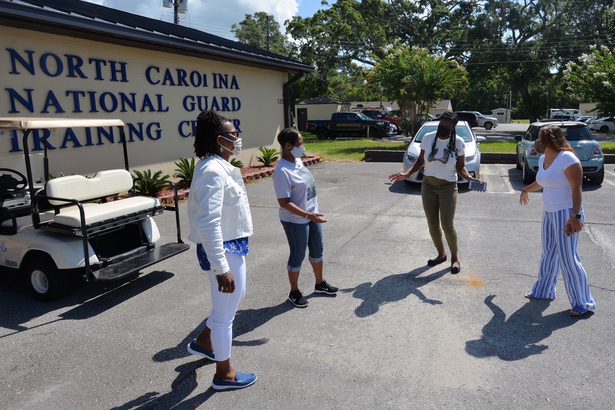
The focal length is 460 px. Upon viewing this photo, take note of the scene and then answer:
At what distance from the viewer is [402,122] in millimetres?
19828

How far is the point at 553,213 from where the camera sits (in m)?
4.16

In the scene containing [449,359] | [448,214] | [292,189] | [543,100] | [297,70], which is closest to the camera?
[449,359]

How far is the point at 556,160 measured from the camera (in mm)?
4059

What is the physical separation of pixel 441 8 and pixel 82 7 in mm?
32553

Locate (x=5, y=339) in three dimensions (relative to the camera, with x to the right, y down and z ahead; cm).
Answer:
(-258, 115, 395)

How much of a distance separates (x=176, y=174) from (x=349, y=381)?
8.74 m

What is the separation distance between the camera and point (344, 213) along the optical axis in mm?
8383

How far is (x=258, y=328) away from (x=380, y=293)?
1.40 metres

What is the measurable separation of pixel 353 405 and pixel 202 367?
1.20 meters

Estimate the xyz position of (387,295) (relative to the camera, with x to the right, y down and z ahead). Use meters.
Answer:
(0.82, 0.93, 4.73)

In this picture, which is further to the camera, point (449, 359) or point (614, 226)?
point (614, 226)

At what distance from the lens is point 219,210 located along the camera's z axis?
2.75 m

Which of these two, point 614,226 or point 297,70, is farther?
point 297,70

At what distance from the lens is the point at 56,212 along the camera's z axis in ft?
15.6

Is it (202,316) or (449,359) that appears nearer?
(449,359)

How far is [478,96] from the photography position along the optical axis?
223ft

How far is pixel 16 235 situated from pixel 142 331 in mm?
1876

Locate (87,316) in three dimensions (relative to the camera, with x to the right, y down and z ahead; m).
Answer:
(-2.10, 1.06, 4.39)

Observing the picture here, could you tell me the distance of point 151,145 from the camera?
419 inches

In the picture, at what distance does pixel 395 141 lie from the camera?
23984mm

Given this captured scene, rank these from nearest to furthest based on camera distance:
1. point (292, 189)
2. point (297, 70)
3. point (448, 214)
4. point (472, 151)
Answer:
point (292, 189) → point (448, 214) → point (472, 151) → point (297, 70)

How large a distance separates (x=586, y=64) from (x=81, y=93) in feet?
56.2
